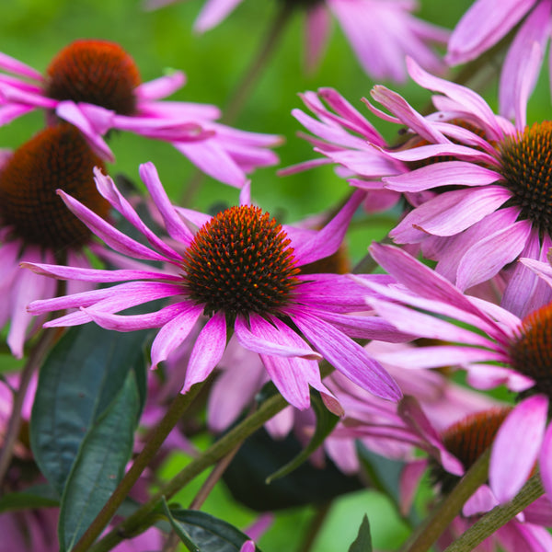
**How far is the pink petal @ (442,177) from where the picture was taken?
A. 1.216 m B. 0.353 m C. 0.190 m D. 0.655 m**
B

**From the camera, how far is the point at (187,281)?
A. 0.358 m B. 0.522 m C. 0.246 m D. 0.759 m**
A

**What's the camera depth reading for the point at (137,288)?
A. 0.179 m B. 0.343 m**
B

**How far from the camera would you say the point at (532,301) is?
A. 0.160 m B. 0.074 m C. 0.344 m**
C

